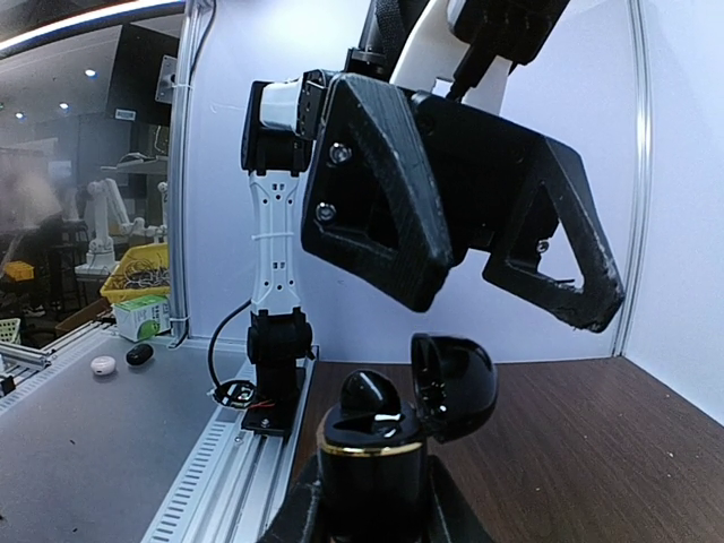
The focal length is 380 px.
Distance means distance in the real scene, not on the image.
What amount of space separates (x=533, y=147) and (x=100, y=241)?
4.624ft

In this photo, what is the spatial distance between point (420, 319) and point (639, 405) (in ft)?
1.508

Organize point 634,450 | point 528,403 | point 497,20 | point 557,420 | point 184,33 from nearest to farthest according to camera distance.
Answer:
point 497,20 → point 634,450 → point 557,420 → point 528,403 → point 184,33

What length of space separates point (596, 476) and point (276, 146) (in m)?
0.597

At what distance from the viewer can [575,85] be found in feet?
2.253

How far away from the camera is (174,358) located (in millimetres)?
661

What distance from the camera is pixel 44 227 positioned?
7.748ft

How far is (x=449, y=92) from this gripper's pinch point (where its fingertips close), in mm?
144

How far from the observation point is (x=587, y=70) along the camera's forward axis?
0.681m

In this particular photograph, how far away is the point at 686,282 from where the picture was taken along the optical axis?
59.2 cm

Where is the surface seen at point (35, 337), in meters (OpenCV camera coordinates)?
(-2.566, 0.527, 2.157)

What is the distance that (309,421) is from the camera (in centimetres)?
51.4

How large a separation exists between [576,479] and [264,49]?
0.880 meters

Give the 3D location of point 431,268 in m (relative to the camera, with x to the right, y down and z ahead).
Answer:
(0.013, 0.000, 0.077)

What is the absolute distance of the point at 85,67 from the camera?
2463 millimetres

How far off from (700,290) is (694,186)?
0.209 metres

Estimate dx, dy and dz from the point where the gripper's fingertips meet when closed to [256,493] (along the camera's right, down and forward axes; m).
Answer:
(-0.123, 0.189, 0.264)

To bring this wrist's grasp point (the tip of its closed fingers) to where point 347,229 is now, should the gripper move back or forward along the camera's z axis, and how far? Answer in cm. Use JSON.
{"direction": "forward", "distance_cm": 4.2}

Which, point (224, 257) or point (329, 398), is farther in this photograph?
point (224, 257)

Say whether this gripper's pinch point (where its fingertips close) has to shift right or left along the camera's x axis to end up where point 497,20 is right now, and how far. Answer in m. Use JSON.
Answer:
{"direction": "right", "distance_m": 0.043}

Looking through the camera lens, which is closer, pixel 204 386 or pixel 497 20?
pixel 497 20

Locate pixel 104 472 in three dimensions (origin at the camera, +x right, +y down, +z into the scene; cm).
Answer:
(-30.9, 23.8, 33.3)

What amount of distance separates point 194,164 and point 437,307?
563mm

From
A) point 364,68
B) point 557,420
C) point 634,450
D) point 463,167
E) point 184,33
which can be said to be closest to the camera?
point 463,167

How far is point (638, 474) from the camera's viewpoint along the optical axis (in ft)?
1.195

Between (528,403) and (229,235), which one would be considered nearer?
(528,403)

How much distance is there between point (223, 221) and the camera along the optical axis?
0.715 m
